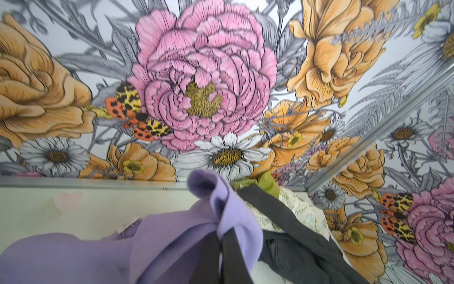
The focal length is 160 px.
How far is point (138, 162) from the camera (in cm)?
46.6
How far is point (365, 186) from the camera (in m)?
0.665
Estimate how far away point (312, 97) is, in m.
0.470
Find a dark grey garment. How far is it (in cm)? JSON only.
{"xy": [298, 253], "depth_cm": 43.2}
